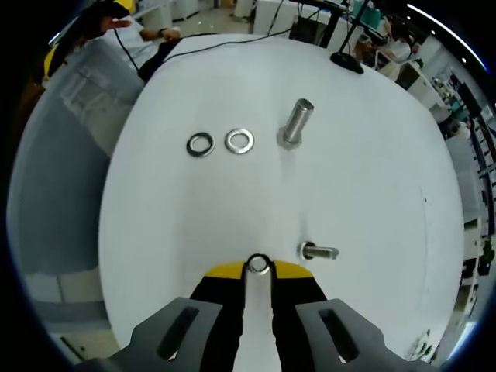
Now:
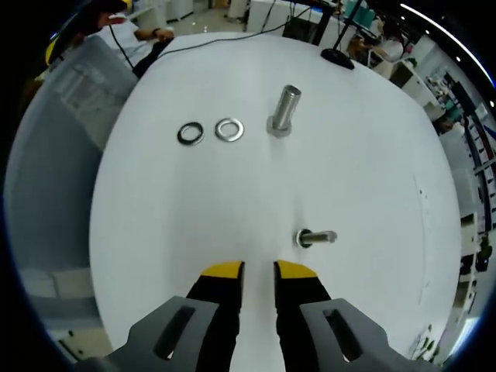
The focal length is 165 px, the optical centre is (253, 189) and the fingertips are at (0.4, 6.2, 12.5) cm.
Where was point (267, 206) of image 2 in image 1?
[274, 219]
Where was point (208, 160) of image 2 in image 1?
[216, 172]
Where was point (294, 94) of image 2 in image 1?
[307, 108]
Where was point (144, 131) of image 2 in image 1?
[152, 140]
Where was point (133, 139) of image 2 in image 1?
[141, 149]
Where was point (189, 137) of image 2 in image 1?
[199, 148]
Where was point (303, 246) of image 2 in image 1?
[305, 258]
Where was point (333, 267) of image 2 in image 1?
[334, 276]
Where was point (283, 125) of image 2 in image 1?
[293, 138]
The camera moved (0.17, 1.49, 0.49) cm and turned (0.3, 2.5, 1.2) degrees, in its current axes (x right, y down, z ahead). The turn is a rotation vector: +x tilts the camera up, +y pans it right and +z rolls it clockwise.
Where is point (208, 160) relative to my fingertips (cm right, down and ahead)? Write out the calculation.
Match in image 1: (216, 172)
Lens distortion: small
With the camera's turn undone = (216, 172) rotated by (-0.3, -2.5, -1.2) degrees = (208, 174)
Shift in y = 174 - 160 = 14 px
Pixels from centre = 174 - 189 = -15 px
Depth = (focal length · move down - pixels from centre · move ahead) / shift = (165 · 1.49 - (-15) · 0.49) / 14 = (245.85 - (-7.35)) / 14 = 253.2 / 14 = 18.1 cm
Right of the camera ≈ -5.2 cm
Down from the camera ≈ -3.3 cm
From the fingertips = (right, down, depth) - fingertips = (-5.2, -3.3, 18.1) - (0.4, 6.2, 12.5) = (-5.6, -9.5, 5.6) cm
Would closing now pinch that exact spot? no
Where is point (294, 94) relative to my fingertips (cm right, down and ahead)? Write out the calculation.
Match in image 1: (307, 108)
Lens distortion: too large to triangulate
Depth ≈ 13.6 cm
Right of the camera ≈ 4.0 cm
Down from the camera ≈ -9.2 cm
From the fingertips = (right, down, depth) - fingertips = (4.0, -9.2, 13.6) - (0.4, 6.2, 12.5) = (3.6, -15.4, 1.1) cm
Would closing now pinch that exact spot? no
